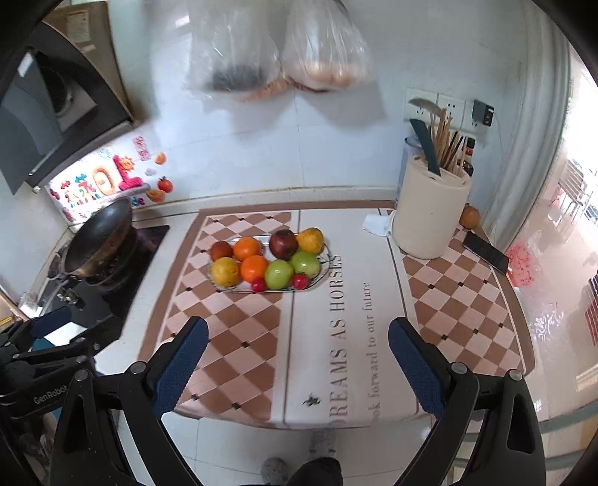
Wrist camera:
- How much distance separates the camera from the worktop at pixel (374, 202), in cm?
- 64.3 centimetres
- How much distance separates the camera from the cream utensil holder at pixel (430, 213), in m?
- 0.401 metres
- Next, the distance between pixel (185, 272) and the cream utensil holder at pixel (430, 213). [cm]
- 57.9 centimetres
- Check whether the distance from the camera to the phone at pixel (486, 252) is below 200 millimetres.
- no
